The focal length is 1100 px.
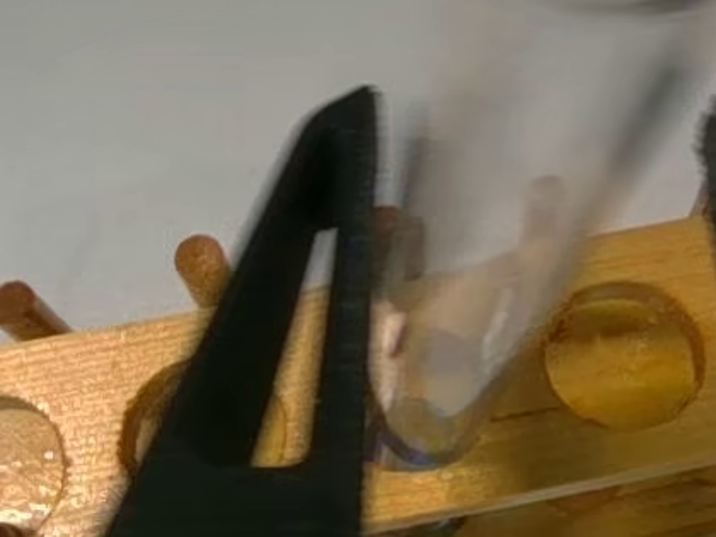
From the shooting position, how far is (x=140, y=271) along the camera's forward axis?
0.264m

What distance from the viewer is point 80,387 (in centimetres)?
15.9

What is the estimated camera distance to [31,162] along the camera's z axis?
28.0cm

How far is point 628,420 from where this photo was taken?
152mm

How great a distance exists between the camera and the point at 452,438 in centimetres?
14.5

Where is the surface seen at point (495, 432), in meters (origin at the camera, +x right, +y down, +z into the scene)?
(0.019, 0.022, 0.151)

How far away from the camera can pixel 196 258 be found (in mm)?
179

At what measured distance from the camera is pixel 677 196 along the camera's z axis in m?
0.250

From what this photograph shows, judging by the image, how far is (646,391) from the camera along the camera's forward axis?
156 mm

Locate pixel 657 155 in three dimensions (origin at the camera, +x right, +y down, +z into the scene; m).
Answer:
(0.071, -0.026, 0.253)

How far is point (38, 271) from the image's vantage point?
0.877 feet

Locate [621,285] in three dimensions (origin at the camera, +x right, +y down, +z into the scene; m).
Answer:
(0.038, 0.002, 0.157)
